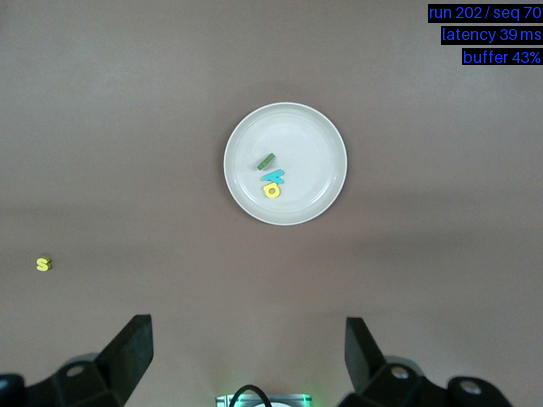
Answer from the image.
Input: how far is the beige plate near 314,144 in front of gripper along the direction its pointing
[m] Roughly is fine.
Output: 0.39 meters
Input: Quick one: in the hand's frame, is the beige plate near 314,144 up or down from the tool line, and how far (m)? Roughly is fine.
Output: Up by 0.11 meters
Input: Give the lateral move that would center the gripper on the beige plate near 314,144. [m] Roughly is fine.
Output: Right by 0.08 meters
